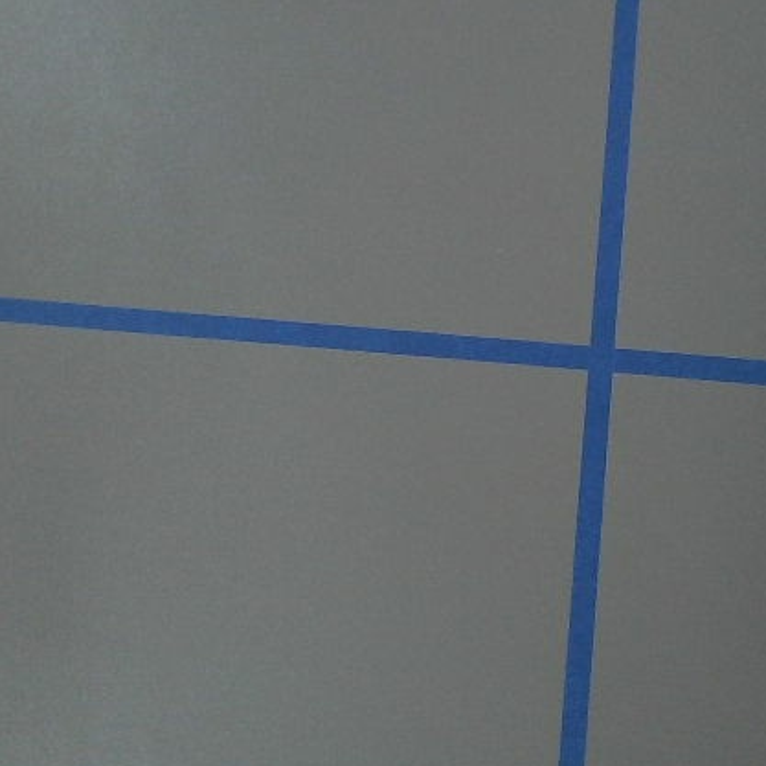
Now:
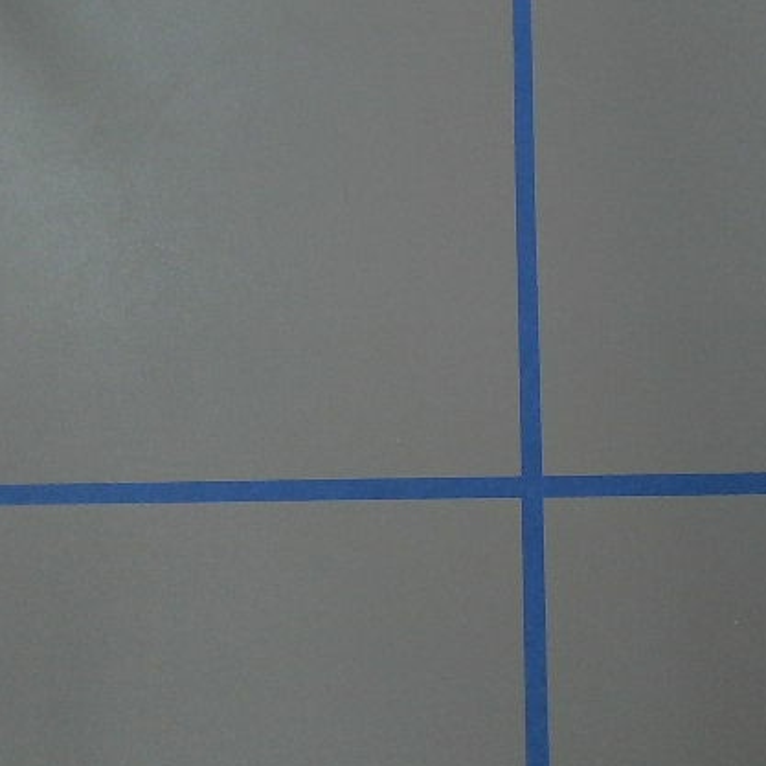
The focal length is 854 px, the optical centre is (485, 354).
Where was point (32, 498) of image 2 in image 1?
[16, 314]
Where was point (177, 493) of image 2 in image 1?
[188, 325]
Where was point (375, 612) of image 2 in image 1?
[411, 481]
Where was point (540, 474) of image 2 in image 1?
[612, 346]
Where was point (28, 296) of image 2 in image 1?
[16, 72]
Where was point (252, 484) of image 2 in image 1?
[278, 323]
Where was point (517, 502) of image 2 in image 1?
[582, 375]
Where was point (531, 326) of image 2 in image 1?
[618, 173]
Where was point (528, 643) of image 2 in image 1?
[580, 531]
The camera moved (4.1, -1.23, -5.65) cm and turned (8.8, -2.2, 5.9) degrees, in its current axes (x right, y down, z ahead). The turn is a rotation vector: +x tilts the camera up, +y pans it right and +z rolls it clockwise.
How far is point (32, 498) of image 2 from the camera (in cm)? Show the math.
Match in image 1: (16, 314)
Lens distortion: small
Corrected for the turn = (16, 314) rotated by (-8.8, 2.2, -5.9) degrees = (59, 491)
Disparity in x = 59 - 32 = 27 px
Pixels from centre = 59 - 485 = -426 px
Depth = (focal length * move right - pixels from centre * move ahead) / disparity = (854 * 4.1 - (-426) * (-5.65)) / 27 = (3501.4 - 2406.9) / 27 = 1094.5 / 27 = 40.5 cm
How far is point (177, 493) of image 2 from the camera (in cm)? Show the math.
Match in image 1: (188, 325)
Lens distortion: small
Corrected for the turn = (188, 325) rotated by (-8.8, 2.2, -5.9) degrees = (227, 485)
Disparity in x = 227 - 177 = 50 px
Pixels from centre = 227 - 485 = -258 px
Depth = (focal length * move right - pixels from centre * move ahead) / disparity = (854 * 4.1 - (-258) * (-5.65)) / 50 = (3501.4 - 1457.7) / 50 = 2043.7 / 50 = 40.9 cm
